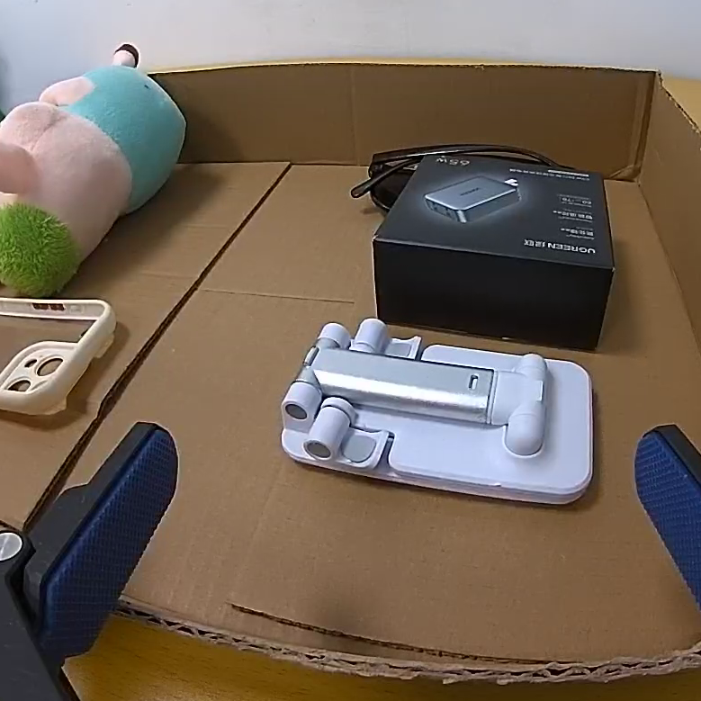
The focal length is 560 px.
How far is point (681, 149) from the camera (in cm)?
28.1
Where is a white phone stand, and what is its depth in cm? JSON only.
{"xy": [442, 422], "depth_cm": 18.6}
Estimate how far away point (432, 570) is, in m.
0.152
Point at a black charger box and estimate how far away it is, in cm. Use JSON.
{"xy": [496, 249], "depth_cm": 22.4}
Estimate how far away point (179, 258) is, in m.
0.310
